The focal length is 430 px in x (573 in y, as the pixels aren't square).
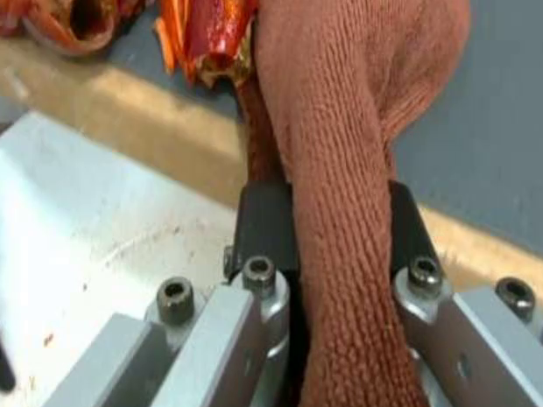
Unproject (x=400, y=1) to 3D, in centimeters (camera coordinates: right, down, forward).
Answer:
(3.9, -4.5, 12.4)

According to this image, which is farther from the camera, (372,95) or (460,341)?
(372,95)

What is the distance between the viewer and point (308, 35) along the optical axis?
114 mm

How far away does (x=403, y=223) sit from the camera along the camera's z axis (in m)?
0.103

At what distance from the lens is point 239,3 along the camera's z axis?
0.137 meters

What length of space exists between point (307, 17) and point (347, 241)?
54 millimetres

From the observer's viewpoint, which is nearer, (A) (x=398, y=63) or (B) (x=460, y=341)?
(B) (x=460, y=341)

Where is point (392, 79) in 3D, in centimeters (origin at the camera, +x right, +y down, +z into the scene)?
(3.7, -2.9, 12.9)

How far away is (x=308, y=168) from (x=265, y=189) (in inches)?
0.75

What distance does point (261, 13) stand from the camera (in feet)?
0.449

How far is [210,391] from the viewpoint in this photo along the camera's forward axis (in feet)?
0.210

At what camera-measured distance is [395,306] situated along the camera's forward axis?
0.289 ft

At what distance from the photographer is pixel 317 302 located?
8.7cm

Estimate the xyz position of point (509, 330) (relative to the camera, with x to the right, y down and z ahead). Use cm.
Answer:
(3.9, 1.6, 7.0)

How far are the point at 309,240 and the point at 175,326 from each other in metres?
0.030

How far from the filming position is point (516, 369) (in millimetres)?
64

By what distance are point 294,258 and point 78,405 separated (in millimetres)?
47

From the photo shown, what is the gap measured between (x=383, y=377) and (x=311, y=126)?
4.5 cm

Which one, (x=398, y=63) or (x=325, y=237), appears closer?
(x=325, y=237)

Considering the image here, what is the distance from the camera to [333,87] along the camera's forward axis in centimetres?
10.5
